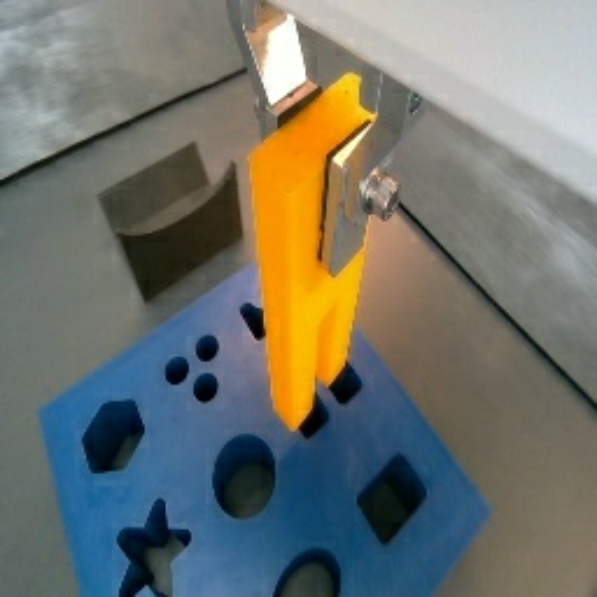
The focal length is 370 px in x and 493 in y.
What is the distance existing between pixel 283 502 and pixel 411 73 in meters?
0.21

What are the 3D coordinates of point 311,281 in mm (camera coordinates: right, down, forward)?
(8, -6, 145)

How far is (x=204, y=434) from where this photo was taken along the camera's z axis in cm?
25.7

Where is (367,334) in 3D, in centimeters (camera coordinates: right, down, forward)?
(7.3, 2.4, 35.2)

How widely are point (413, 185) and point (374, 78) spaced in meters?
0.35

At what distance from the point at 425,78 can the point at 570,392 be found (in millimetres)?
352

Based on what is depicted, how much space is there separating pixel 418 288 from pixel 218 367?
21.6 cm

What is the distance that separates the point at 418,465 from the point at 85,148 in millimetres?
491

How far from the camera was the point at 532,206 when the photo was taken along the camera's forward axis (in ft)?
1.15

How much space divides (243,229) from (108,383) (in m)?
0.20

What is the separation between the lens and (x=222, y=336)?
293mm

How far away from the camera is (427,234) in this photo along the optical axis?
41.1 centimetres

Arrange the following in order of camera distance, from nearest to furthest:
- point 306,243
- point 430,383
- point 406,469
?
point 306,243, point 406,469, point 430,383

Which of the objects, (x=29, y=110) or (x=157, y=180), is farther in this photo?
(x=29, y=110)

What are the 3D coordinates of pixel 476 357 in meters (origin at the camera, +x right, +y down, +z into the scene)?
(0.174, 0.040, 0.340)

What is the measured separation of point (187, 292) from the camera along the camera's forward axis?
37.5cm

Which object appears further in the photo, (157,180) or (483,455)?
(157,180)

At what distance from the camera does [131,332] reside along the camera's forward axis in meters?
0.35

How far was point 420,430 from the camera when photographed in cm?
25.9

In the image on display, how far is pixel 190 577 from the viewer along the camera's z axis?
0.22 metres

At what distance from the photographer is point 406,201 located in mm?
424

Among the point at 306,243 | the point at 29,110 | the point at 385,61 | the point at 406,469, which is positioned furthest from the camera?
the point at 29,110

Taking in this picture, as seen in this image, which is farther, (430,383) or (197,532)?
(430,383)
